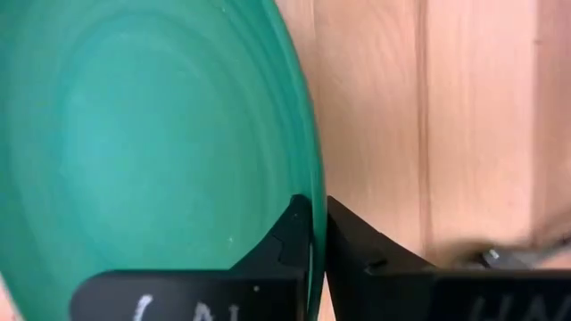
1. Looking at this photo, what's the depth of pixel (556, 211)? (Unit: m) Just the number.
0.127
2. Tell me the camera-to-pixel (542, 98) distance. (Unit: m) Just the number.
0.123
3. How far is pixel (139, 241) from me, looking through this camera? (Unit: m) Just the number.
0.179
